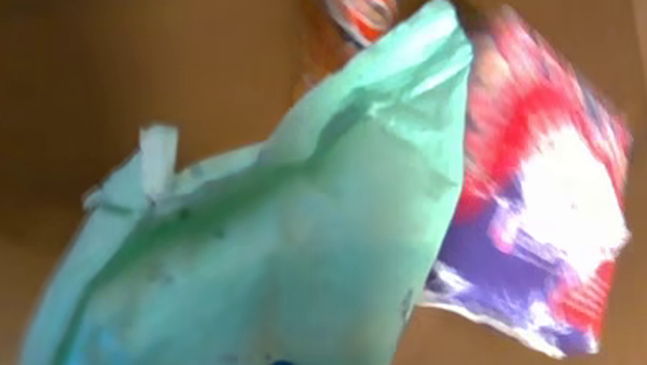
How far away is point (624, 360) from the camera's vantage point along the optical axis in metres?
0.42

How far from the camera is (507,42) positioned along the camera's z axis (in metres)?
0.24

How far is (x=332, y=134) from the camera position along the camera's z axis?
0.281ft

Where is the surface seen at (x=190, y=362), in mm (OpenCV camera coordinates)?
(-17, 23, 65)

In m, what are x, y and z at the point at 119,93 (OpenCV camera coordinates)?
(-0.071, -0.031, 0.185)

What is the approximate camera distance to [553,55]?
26.1 centimetres

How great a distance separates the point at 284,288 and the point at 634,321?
445 millimetres

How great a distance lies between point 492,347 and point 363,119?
26.9cm

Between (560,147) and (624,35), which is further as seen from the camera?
(624,35)

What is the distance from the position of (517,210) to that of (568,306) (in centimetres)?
6.2

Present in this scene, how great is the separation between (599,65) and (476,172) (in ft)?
0.79

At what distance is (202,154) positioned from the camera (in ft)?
0.67

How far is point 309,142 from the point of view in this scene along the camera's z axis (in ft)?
0.28

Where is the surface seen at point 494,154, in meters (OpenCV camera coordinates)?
(0.070, -0.011, 0.228)

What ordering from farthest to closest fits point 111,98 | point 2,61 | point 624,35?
point 624,35
point 111,98
point 2,61

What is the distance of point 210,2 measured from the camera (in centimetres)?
20.9

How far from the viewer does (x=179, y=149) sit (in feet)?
0.65

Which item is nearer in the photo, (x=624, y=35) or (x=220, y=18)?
(x=220, y=18)

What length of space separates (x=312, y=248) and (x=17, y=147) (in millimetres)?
131

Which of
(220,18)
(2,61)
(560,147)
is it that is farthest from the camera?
(560,147)

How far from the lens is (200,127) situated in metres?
0.20

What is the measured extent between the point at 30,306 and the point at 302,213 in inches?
5.08

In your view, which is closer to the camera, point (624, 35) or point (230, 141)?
point (230, 141)
